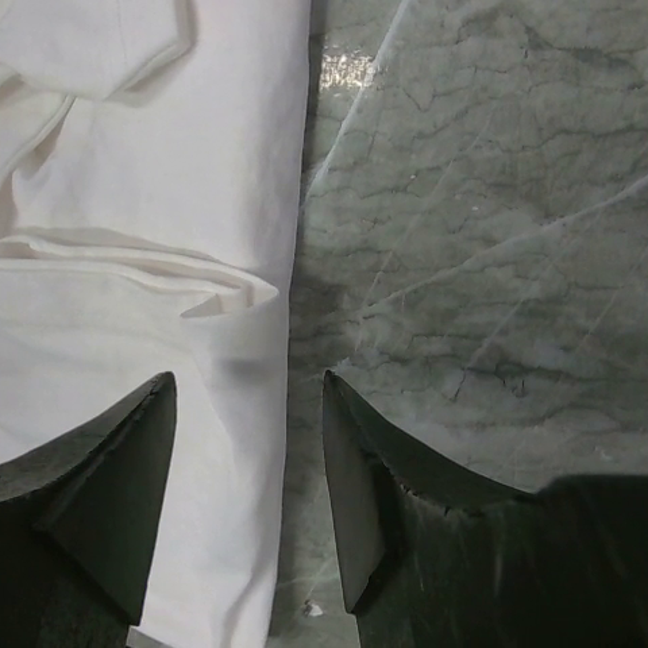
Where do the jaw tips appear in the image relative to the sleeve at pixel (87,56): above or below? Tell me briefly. The jaw tips appear below the sleeve at pixel (87,56) in the image.
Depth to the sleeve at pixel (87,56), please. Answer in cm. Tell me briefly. Roughly 17.0cm from the viewpoint.
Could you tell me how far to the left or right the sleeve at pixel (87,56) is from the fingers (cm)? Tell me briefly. It comes to 5.3cm left.
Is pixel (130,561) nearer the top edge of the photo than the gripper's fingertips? No.
